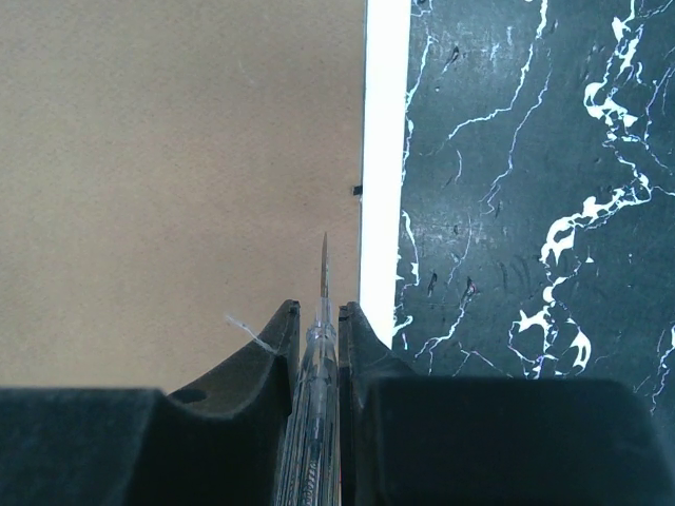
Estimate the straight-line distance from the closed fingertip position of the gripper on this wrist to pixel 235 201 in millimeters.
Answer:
96

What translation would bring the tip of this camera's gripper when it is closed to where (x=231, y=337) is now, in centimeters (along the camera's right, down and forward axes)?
(-5.2, 2.7, 10.0)

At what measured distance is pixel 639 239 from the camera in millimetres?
245

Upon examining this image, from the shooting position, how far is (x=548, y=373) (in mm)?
277

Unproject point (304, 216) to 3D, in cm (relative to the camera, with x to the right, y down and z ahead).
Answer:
(-1.6, -1.8, 22.4)

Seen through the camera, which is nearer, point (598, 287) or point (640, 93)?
point (640, 93)

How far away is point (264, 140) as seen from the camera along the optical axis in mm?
212

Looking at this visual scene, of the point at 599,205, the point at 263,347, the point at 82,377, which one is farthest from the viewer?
the point at 82,377

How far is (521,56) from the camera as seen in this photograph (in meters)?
0.21

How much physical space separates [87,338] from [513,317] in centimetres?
24.1

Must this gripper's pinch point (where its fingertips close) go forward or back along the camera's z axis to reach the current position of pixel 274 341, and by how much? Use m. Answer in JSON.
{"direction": "back", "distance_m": 0.044}

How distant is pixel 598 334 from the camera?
26.7 cm

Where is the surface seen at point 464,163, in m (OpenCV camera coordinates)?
(0.065, -0.045, 0.232)

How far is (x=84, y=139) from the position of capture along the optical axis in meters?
0.21

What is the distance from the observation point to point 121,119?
8.26 inches

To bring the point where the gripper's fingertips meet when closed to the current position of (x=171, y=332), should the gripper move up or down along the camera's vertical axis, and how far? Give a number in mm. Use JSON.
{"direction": "down", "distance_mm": 24}

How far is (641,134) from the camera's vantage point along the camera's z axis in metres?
0.23

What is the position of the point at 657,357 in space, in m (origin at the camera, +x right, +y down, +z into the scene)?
(0.195, 0.064, 0.272)

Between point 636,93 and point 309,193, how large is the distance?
0.17m

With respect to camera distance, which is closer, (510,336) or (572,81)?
(572,81)

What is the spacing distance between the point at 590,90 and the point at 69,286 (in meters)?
0.28

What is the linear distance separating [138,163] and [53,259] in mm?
72

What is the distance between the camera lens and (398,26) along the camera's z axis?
20.9 cm

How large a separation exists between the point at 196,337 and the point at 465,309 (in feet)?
0.50

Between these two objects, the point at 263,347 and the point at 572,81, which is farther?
the point at 572,81

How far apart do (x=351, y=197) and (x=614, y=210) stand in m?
0.14

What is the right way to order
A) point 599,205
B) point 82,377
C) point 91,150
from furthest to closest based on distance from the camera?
point 82,377, point 599,205, point 91,150
